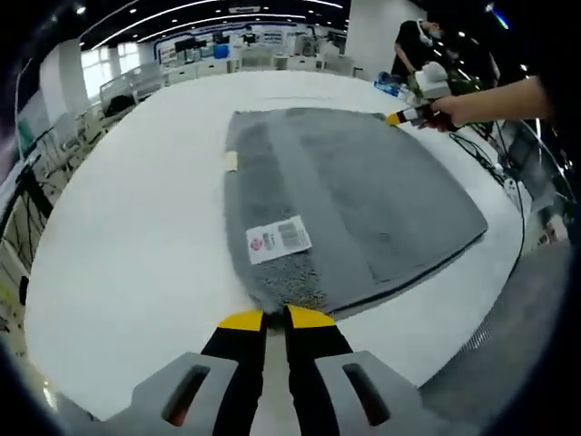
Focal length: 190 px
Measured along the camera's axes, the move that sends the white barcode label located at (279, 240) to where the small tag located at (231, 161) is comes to 2.4 in left, 3.4 in up and 2.9 in forward.
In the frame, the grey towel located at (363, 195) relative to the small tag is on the right.
